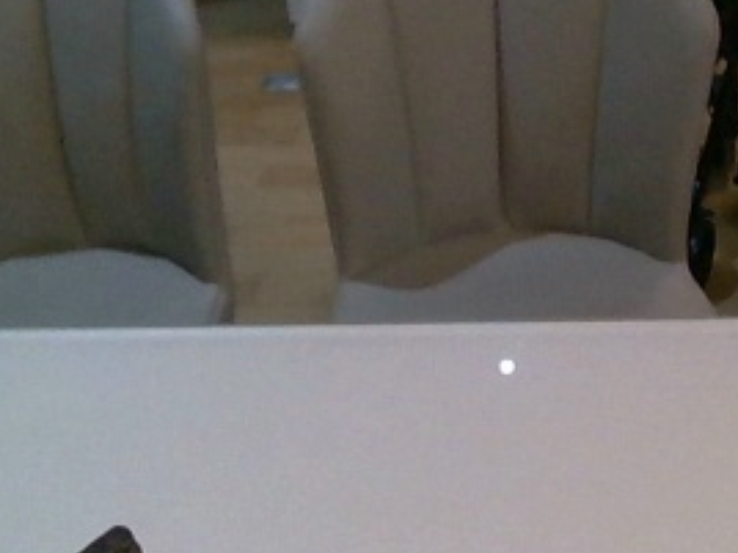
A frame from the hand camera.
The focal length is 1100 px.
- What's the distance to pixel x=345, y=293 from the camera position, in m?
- Around 1.230 m.
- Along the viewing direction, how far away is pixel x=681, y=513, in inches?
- The camera is 23.9 in from pixel x=681, y=513.
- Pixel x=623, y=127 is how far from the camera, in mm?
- It's 1141 mm away.
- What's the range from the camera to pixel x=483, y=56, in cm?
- It's about 115.2 cm away.
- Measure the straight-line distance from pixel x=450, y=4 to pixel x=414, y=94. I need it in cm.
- I get 9.9 cm.
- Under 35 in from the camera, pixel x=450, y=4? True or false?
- False
